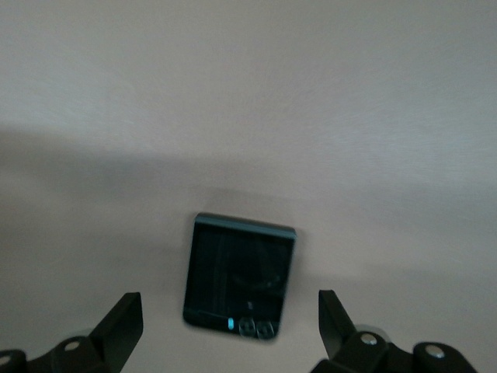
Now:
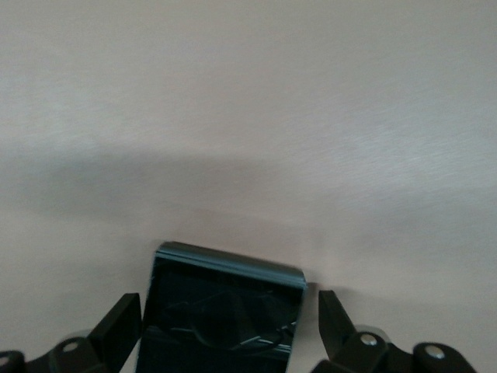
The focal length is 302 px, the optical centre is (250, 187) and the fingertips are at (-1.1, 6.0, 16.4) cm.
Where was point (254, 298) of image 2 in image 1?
[261, 247]
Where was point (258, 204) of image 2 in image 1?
[265, 185]
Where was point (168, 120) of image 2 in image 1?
[201, 128]
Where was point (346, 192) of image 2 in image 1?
[327, 174]
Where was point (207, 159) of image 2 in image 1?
[228, 155]
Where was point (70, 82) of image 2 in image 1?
[134, 104]
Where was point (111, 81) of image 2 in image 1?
[162, 102]
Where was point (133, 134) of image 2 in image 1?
[177, 138]
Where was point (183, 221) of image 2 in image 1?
[212, 198]
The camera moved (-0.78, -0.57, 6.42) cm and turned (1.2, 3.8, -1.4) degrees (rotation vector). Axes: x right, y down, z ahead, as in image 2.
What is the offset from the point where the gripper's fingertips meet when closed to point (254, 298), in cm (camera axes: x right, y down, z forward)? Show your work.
Match in image 1: (261, 247)
Lens distortion: small
With the camera's turn undone = (261, 247) rotated by (-1.2, -3.8, 1.4) degrees = (239, 254)
Disparity in y = 254 - 298 = -44 px
Pixels from centre = 254 - 187 = 67 px
Depth = (focal length · move down - pixels from centre · move ahead) / disparity = (302 · (-0.57) - 67 · 6.42) / (-44) = (-172.14 - 430.14) / (-44) = -602.28 / (-44) = 13.7 cm
Right of the camera = (x - centre x) · depth / focal length = (254 - 250) · 13.7 / 302 = 0.2 cm
Down from the camera = (y - centre y) · depth / focal length = (298 - 187) · 13.7 / 302 = 5.0 cm
From the fingertips = (right, down, depth) - fingertips = (0.2, 5.0, 13.7) - (-1.1, 6.0, 16.4) = (1.3, -1.0, -2.7) cm
Between the fingers? maybe
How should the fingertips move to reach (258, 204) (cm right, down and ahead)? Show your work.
Match in image 1: (265, 185)
Lens distortion: small
With the camera's turn undone = (265, 185) rotated by (-1.2, -3.8, 1.4) degrees = (245, 191)
Disparity in x = 245 - 258 = -13 px
Pixels from centre = 245 - 250 = -5 px
Depth = (focal length · move right - pixels from centre · move ahead) / disparity = (302 · (-0.78) - (-5) · 6.42) / (-13) = (-235.56 - (-32.1)) / (-13) = -203.46 / (-13) = 15.7 cm
Right of the camera = (x - centre x) · depth / focal length = (258 - 250) · 15.7 / 302 = 0.4 cm
Down from the camera = (y - centre y) · depth / focal length = (204 - 187) · 15.7 / 302 = 0.9 cm
From the fingertips = (right, down, depth) - fingertips = (0.4, 0.9, 15.7) - (-1.1, 6.0, 16.4) = (1.5, -5.1, -0.7) cm
Between the fingers? no
